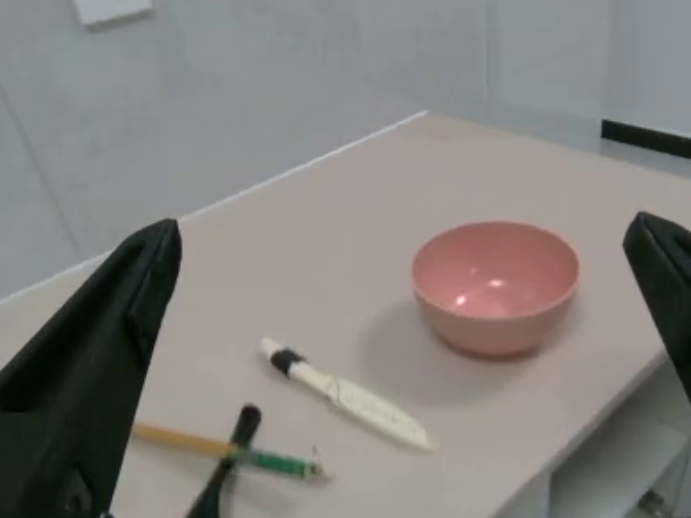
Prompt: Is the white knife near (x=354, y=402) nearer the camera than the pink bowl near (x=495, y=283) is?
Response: yes

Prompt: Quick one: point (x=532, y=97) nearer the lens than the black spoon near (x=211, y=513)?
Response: no

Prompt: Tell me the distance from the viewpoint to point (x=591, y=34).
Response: around 132.0 cm

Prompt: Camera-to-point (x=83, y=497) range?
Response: around 8.2 cm

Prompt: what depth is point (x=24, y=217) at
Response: around 71.1 cm

